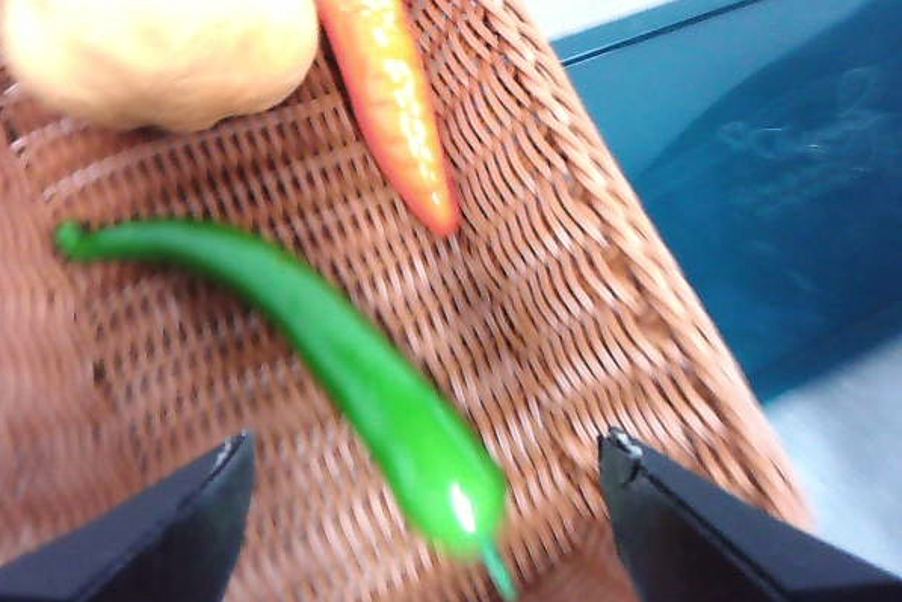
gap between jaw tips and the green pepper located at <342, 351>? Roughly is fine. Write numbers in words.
Eight centimetres.
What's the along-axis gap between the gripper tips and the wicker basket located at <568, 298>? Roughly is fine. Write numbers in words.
Nine centimetres.
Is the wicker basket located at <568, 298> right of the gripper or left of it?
Right.
